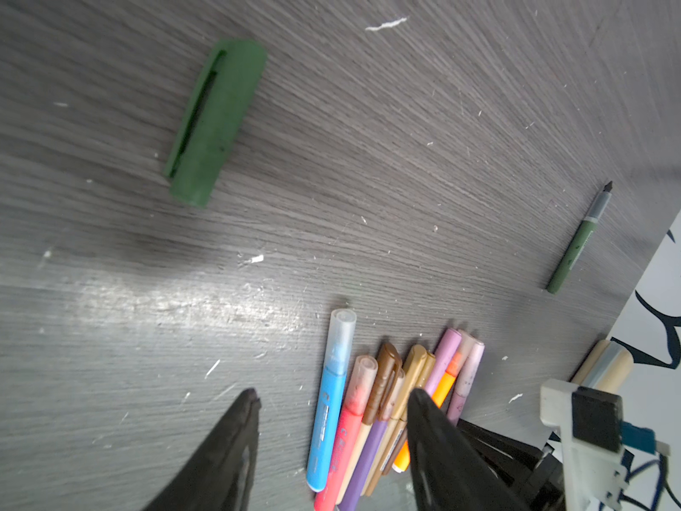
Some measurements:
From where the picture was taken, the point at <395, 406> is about 23 centimeters away.
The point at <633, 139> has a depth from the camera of 31 centimeters.
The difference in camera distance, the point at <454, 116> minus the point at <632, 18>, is -6 centimeters.
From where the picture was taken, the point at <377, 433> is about 22 centimeters away.
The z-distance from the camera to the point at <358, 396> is 20 centimeters.
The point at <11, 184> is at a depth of 8 centimeters.
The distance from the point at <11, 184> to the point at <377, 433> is 24 centimeters.
